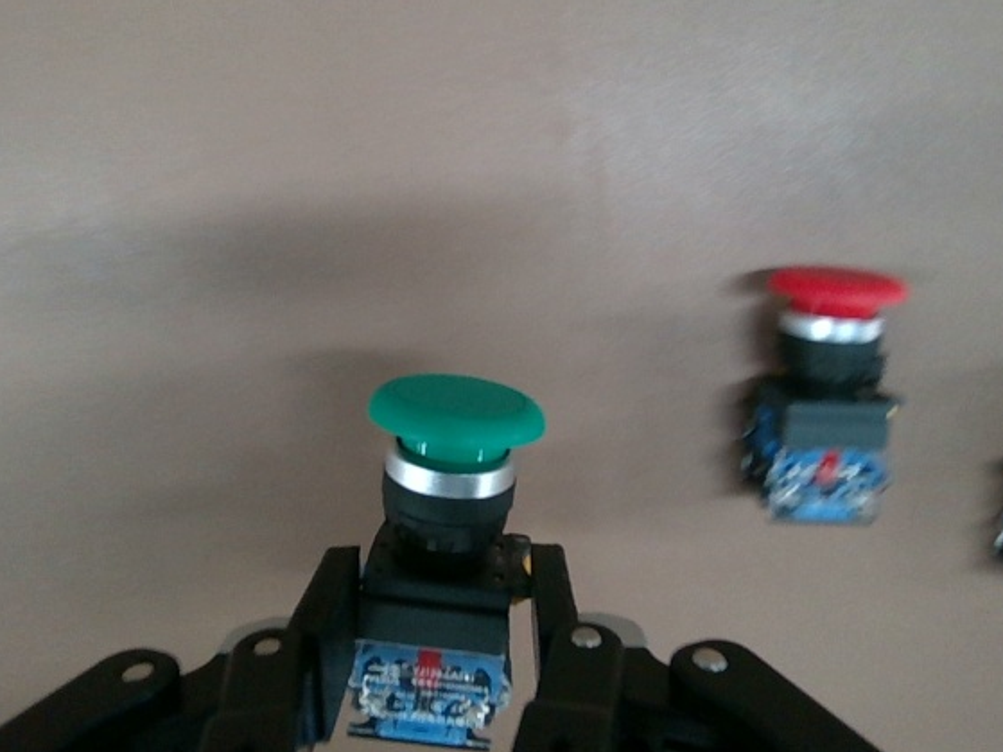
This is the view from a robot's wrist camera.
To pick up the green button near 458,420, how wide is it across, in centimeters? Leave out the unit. 3.7
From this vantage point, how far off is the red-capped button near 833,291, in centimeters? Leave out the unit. 20.2
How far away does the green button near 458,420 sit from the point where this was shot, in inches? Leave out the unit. 5.9
